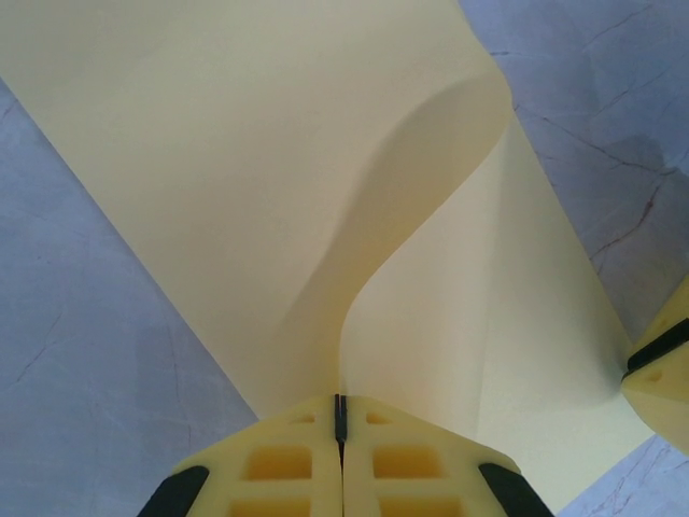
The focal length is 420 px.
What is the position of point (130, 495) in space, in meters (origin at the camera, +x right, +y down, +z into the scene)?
(-0.048, 0.054, 0.096)

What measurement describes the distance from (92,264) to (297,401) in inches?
2.19

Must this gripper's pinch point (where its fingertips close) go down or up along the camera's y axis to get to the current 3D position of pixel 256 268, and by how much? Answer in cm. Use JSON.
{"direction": "up", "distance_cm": 3.3}

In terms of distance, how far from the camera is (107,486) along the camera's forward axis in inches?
3.73

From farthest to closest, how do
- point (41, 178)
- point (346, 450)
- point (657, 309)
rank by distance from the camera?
point (657, 309) > point (41, 178) > point (346, 450)

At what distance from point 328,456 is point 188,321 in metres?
0.047

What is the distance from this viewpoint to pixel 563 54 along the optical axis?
10.9 cm

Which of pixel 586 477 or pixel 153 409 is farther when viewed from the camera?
pixel 586 477

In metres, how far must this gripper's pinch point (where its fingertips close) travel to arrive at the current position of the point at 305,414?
0.016

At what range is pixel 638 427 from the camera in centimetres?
12.4

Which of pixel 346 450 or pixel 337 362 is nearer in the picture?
pixel 346 450

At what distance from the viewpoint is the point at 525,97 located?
4.24 inches

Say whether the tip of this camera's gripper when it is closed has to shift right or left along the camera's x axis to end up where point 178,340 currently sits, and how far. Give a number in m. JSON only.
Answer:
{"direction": "left", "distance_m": 0.037}

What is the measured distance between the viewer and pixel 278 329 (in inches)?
3.91

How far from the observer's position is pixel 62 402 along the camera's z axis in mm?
91

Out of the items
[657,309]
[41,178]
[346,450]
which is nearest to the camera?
[346,450]

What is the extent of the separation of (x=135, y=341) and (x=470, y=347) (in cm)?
8.2

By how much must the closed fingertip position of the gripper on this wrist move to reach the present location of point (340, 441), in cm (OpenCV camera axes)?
(0.0, -0.5, -2.4)

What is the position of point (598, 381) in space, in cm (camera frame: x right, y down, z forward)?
(7.4, 3.5, 12.0)

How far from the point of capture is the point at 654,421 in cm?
10.6

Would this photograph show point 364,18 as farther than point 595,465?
No

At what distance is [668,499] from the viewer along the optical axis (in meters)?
0.129

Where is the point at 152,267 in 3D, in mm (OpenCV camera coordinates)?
(-41, 2, 93)

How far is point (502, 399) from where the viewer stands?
0.114m

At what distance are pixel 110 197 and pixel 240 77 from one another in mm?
39

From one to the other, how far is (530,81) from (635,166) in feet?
0.131

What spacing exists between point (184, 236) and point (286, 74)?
43 millimetres
